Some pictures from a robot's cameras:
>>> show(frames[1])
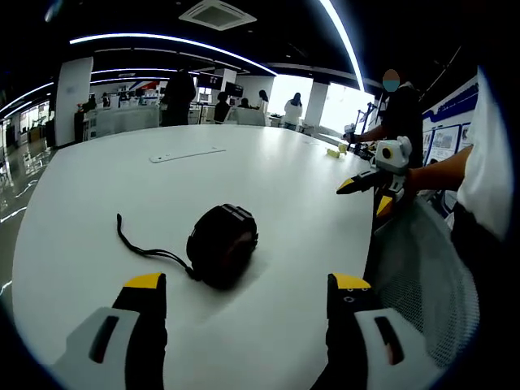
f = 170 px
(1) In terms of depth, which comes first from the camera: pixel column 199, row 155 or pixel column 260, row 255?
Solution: pixel column 260, row 255
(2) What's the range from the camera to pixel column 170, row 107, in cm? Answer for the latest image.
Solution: 227.2
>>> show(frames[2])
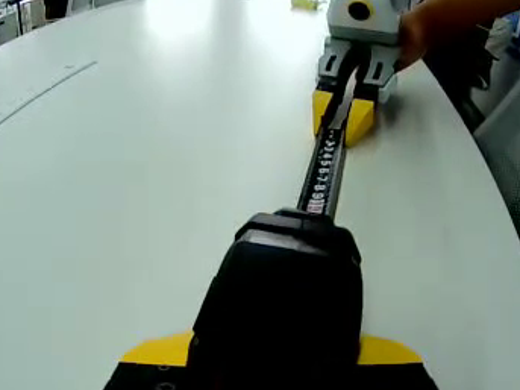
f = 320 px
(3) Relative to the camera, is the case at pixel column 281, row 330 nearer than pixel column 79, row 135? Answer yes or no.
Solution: Yes
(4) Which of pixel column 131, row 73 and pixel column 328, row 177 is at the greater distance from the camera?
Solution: pixel column 131, row 73
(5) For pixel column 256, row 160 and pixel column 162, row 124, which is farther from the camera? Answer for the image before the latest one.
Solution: pixel column 162, row 124
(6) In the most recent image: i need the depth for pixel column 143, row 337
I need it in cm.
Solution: 14.4
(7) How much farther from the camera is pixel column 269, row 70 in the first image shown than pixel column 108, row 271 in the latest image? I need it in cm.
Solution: 508.0
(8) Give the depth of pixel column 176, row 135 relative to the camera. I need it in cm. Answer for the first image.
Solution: 76.8
